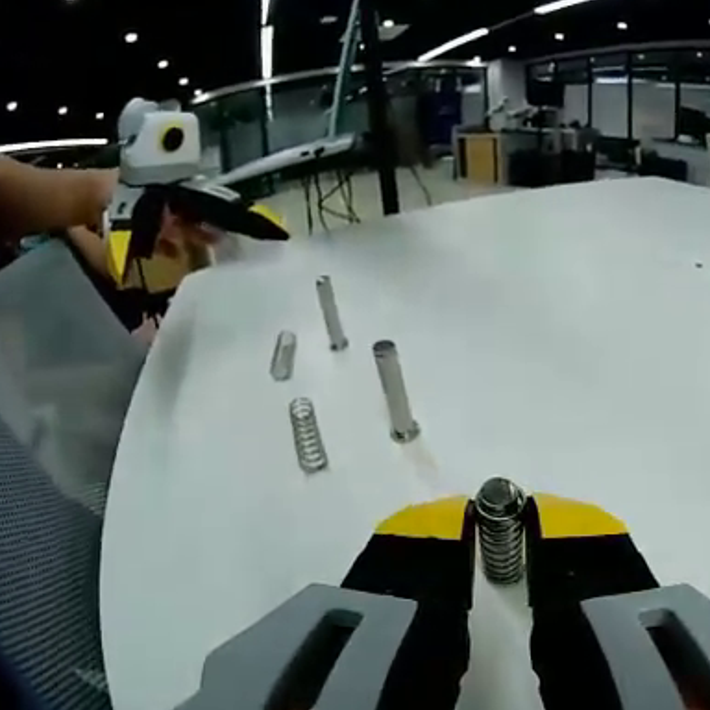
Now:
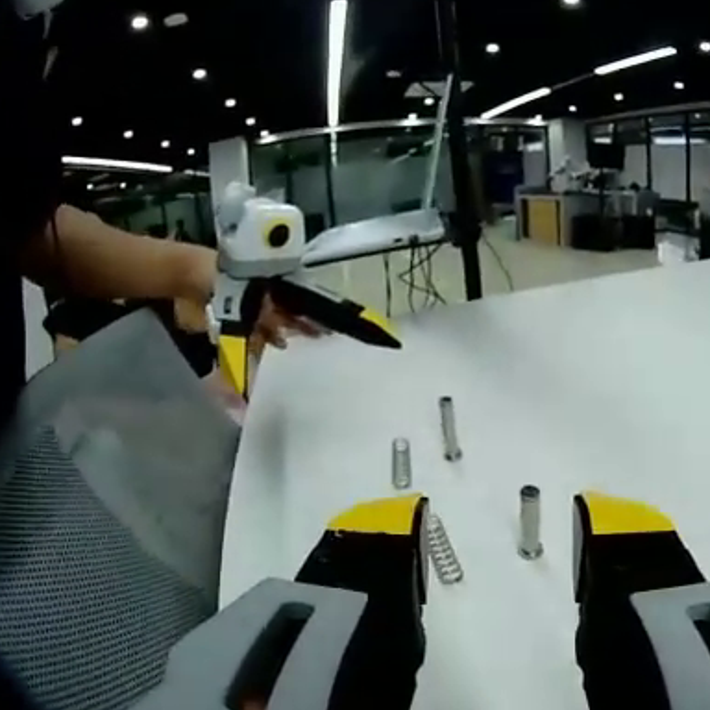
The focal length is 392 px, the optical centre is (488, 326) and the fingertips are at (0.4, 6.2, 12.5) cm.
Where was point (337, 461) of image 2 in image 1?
[230, 361]
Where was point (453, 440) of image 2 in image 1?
[338, 328]
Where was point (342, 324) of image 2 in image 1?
[236, 224]
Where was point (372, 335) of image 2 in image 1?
[264, 231]
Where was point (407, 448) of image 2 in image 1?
[294, 342]
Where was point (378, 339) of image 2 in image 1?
[269, 234]
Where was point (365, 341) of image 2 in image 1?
[258, 238]
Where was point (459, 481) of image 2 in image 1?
[341, 369]
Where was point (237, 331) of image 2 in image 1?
[125, 227]
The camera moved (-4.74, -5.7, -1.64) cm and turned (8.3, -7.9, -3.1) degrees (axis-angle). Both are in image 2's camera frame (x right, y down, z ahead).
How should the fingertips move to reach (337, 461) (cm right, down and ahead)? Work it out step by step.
Match in image 1: (230, 361)
Lens distortion: too large to triangulate
Depth: about 31.6 cm
Right of the camera: about -13.5 cm
Down from the camera: about 12.0 cm
From the fingertips = (right, down, depth) - fingertips = (-13.5, 12.0, 31.6) - (0.4, 6.2, 12.5) = (-13.9, 5.8, 19.1) cm
Would the fingertips close on that exact spot? no
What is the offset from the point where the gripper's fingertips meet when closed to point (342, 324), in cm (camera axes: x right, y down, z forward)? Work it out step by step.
Match in image 1: (236, 224)
Lens distortion: too large to triangulate
Depth: about 34.0 cm
Right of the camera: about -13.3 cm
Down from the camera: about -0.2 cm
From the fingertips = (right, down, depth) - fingertips = (-13.3, -0.2, 34.0) - (0.4, 6.2, 12.5) = (-13.7, -6.4, 21.5) cm
Would the fingertips close on that exact spot? no
